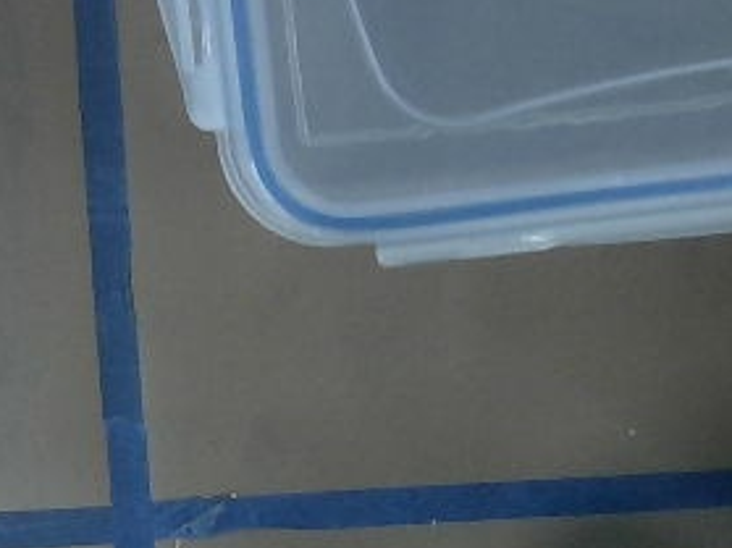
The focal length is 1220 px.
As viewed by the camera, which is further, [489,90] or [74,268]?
[74,268]

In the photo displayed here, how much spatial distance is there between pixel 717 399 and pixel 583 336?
3.9cm

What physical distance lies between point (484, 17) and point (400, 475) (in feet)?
0.402

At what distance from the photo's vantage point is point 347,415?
305mm

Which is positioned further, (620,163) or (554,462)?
(554,462)

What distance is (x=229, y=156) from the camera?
8.96 inches

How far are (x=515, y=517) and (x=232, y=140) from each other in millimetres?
139

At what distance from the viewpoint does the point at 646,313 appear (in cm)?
31.2

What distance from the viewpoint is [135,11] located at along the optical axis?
0.955 ft

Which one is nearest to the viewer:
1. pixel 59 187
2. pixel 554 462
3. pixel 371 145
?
pixel 371 145

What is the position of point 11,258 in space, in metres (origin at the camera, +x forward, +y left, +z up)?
(0.292, 0.086, 0.004)

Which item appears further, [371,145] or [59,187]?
[59,187]

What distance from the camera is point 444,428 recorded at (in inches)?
12.14

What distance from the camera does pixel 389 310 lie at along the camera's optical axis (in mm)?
304

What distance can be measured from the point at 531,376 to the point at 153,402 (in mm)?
95

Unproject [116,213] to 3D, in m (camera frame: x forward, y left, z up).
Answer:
(0.294, 0.060, 0.015)

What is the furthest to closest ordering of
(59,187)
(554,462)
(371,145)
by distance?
(554,462) > (59,187) > (371,145)

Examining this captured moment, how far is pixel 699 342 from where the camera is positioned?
31.4 centimetres

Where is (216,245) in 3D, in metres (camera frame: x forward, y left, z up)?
(0.298, 0.037, 0.007)

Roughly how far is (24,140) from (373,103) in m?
0.103

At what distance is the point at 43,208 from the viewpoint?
0.958 ft

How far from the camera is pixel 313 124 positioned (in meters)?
0.225

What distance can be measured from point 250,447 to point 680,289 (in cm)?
11.5
